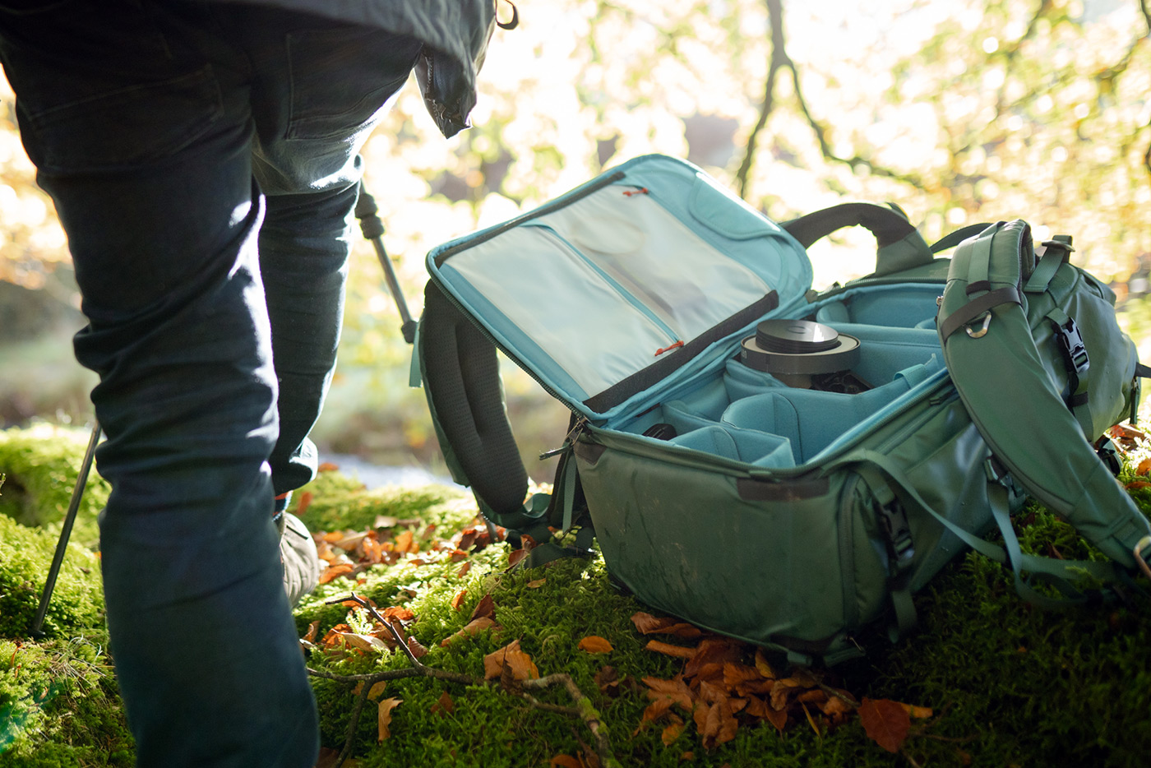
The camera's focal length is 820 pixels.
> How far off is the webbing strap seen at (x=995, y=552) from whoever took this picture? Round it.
27 inches.
